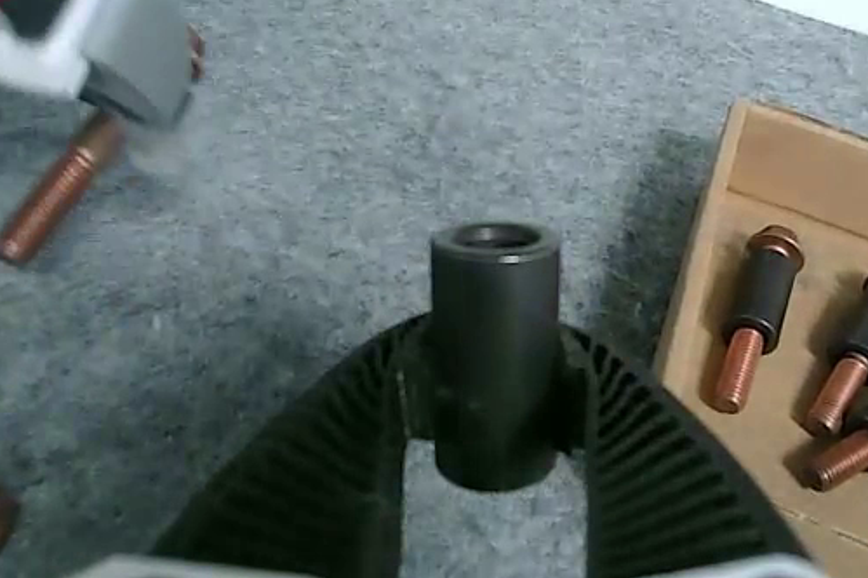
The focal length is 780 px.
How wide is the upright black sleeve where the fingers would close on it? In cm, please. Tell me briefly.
It's about 2.1 centimeters across.
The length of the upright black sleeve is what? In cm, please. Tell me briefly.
I'd guess 4.0 centimeters.
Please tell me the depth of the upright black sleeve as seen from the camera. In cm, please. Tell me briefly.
11.2 centimeters.
